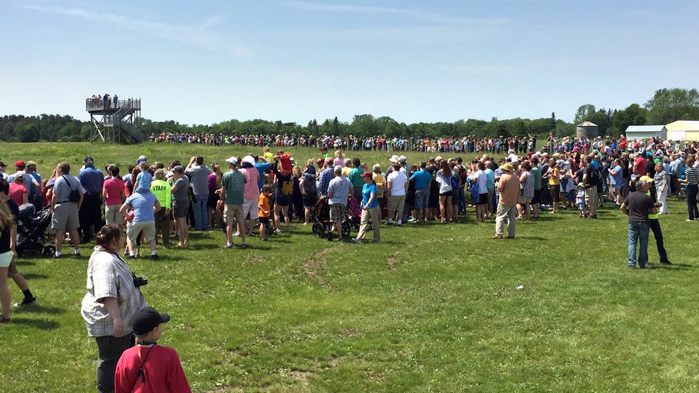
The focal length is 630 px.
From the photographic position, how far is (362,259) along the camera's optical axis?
44.9 feet

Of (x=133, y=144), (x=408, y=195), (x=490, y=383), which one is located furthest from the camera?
(x=133, y=144)

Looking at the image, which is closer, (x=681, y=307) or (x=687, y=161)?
(x=681, y=307)

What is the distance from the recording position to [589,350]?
8184 mm

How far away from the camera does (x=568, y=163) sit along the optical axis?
73.7ft

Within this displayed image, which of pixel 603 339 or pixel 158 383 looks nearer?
pixel 158 383

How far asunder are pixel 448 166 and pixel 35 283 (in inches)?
475

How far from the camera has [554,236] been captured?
1680 centimetres

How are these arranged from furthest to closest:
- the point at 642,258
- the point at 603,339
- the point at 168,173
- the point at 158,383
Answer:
1. the point at 168,173
2. the point at 642,258
3. the point at 603,339
4. the point at 158,383

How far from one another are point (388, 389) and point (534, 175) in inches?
575

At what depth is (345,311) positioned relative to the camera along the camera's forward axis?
9992 mm

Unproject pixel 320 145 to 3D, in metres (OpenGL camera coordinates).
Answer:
(-2.82, 4.87, -60.45)

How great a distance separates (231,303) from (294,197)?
8.43 meters

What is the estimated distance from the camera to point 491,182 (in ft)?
64.7

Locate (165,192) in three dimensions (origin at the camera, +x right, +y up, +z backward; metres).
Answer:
(-4.00, 0.08, -13.71)

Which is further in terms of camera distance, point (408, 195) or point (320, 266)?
point (408, 195)

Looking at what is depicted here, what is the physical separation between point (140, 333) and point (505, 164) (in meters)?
12.9

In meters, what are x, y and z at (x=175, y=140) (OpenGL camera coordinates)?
(-19.18, 6.17, -69.08)

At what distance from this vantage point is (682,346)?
27.1 ft

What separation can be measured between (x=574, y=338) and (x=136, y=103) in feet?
192

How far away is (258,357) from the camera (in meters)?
7.87

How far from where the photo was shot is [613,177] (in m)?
22.8

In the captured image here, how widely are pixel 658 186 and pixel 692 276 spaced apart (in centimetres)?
957
